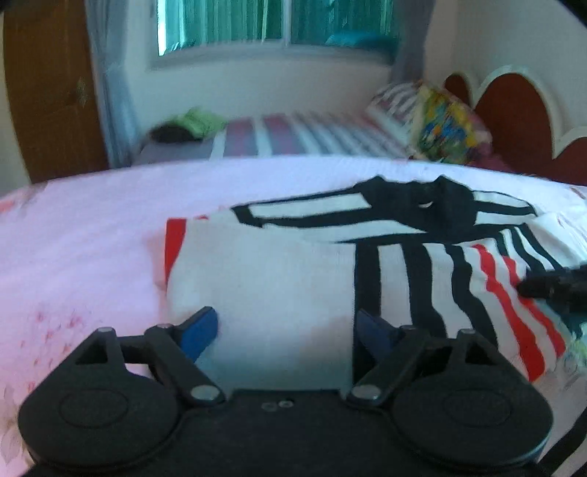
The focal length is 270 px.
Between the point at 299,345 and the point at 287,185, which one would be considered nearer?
the point at 299,345

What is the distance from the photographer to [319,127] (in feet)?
4.129

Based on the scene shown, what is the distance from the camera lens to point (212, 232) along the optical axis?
7.02 inches

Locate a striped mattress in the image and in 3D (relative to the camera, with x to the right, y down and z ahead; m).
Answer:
[312, 136], at (0.106, -0.502, 1.155)

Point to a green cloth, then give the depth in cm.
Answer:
(198, 121), 110.2 cm

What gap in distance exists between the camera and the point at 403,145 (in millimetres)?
1119

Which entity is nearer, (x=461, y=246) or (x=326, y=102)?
(x=461, y=246)

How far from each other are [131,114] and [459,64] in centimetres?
205.3

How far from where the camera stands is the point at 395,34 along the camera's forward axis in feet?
4.050

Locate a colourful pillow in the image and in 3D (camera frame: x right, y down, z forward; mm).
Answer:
[448,128], at (726, -540, 999)

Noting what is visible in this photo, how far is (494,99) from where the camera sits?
1.019 meters

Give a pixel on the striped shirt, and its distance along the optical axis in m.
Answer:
[293, 272], 0.167 m

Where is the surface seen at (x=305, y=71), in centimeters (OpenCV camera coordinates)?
(9.8, -101.3, 133.2)

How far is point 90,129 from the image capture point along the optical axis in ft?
3.729

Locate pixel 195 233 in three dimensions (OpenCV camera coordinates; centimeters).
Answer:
(-6.3, -1.0, 17.7)

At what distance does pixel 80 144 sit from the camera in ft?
3.837

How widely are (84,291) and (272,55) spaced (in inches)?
61.56

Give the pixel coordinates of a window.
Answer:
(278, 25)

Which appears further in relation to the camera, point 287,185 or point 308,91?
point 308,91

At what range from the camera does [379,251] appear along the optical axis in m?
0.183

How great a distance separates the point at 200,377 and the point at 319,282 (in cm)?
10.7

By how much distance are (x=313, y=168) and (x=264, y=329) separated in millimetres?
207

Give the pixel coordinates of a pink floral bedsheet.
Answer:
(91, 234)
